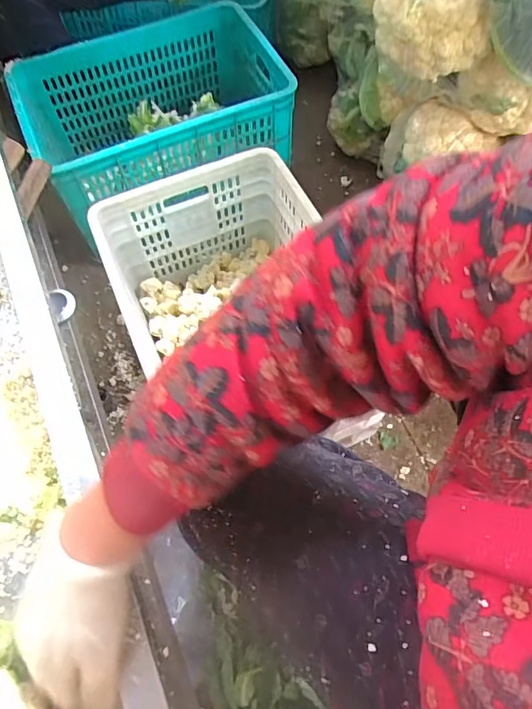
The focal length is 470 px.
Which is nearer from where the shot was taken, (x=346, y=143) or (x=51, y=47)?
(x=51, y=47)

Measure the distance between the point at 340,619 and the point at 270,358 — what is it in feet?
0.67

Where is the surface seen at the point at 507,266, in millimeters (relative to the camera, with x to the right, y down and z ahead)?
(97, -35, 190)

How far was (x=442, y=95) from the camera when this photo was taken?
0.80 meters

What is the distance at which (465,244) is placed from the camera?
0.672 ft

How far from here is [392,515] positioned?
38.2 cm

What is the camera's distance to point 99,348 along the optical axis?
38.85 inches

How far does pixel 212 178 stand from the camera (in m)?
0.86

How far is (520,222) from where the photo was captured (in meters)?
0.18

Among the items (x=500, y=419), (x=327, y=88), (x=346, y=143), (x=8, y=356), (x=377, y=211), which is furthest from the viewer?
(x=327, y=88)

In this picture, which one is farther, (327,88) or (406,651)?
(327,88)

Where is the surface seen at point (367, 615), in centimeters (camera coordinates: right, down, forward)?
(7.1, 18.3, 33.1)

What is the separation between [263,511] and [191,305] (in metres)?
0.61

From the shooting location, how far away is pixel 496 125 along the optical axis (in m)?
0.80

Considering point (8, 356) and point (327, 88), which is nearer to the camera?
point (8, 356)

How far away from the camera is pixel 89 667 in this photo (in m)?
0.33

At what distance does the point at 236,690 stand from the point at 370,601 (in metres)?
0.46

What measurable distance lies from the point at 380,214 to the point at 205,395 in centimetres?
13.7

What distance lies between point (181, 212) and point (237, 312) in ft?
2.26

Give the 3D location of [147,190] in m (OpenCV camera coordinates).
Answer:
(-0.206, -0.284, 0.822)

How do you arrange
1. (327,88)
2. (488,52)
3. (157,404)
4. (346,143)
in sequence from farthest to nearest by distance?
(327,88) > (346,143) > (488,52) > (157,404)

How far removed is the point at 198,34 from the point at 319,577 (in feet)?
3.76

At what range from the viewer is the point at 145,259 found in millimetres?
957
